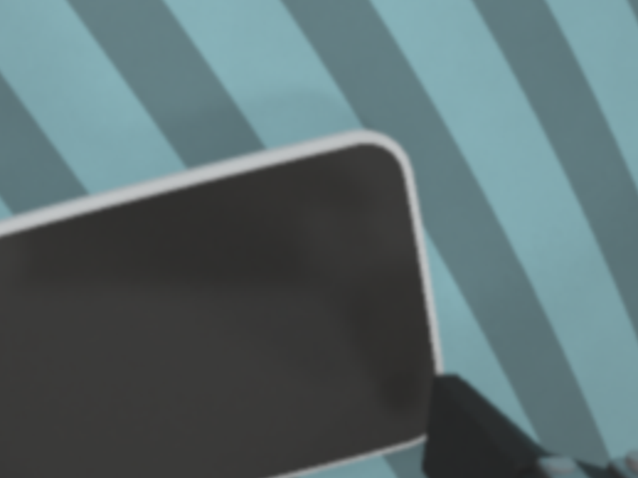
The distance from the camera to the phone at (129, 346) is 15 centimetres.
From where the picture was taken, the point at (267, 144) is about 16 centimetres away.
From the point at (535, 45) to the phone at (129, 346) it is 11 centimetres.
The camera's distance to the point at (264, 85) comes out to 16 centimetres.
